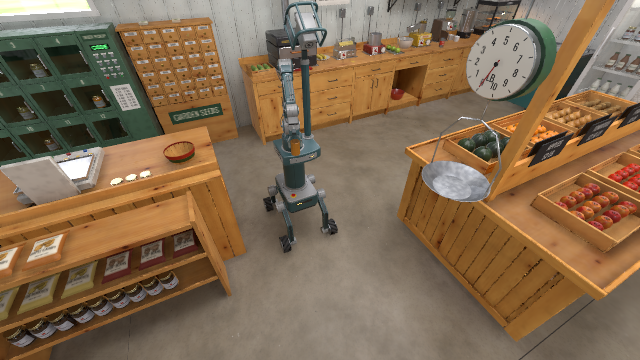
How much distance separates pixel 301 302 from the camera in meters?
1.838

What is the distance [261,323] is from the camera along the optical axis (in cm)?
173.4

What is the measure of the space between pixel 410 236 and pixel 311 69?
7.301 feet

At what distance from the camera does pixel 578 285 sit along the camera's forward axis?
1132 mm

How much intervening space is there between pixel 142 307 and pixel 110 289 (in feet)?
0.868

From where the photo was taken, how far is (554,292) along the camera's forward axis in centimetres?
129.2

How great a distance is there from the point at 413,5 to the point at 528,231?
3910mm

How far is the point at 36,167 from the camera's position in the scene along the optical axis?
129.1 cm

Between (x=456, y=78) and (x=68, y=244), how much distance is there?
200.36 inches

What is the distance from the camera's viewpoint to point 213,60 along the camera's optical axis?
2.890 m

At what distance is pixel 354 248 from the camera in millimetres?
2181

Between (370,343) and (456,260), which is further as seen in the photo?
(456,260)

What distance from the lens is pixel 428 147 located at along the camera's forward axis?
1.940 meters

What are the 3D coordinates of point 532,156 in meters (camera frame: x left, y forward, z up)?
(-1.226, 1.474, 0.136)

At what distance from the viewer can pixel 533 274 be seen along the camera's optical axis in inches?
54.50

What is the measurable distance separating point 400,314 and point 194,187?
63.46 inches

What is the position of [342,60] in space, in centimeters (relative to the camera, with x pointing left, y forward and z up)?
(-30.0, 341.0, 159.5)

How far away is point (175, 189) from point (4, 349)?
3.885ft

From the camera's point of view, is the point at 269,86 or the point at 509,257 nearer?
the point at 509,257

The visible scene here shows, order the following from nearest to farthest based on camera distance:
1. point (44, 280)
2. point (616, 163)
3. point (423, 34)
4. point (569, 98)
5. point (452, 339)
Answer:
point (44, 280) → point (452, 339) → point (616, 163) → point (569, 98) → point (423, 34)

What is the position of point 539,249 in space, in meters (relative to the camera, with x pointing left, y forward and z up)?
(-1.065, 1.239, -0.337)

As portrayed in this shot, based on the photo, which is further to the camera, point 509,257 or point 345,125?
point 345,125

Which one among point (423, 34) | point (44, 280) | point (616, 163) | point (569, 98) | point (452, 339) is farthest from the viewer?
point (423, 34)
